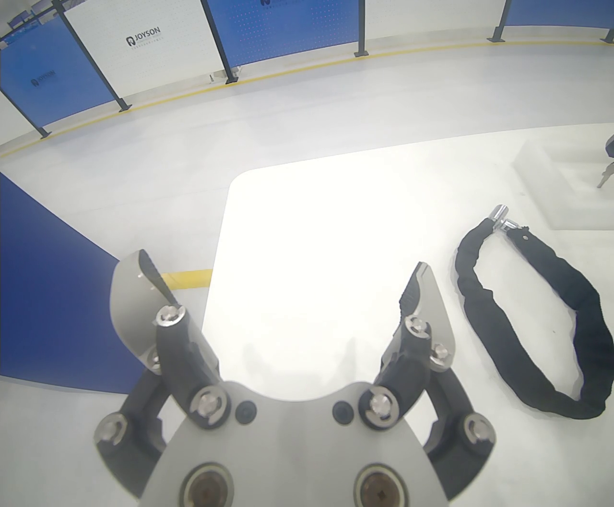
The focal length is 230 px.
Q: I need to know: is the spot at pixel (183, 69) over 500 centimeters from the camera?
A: No.
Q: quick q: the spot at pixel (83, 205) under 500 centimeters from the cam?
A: Yes.
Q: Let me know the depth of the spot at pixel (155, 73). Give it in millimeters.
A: 2615 millimeters.
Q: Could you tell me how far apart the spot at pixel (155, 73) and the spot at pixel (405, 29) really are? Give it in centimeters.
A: 294.0 centimeters.
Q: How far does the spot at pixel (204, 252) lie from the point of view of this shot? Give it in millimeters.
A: 1306 millimeters.
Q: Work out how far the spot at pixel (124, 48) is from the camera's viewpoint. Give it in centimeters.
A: 234.9 centimeters.
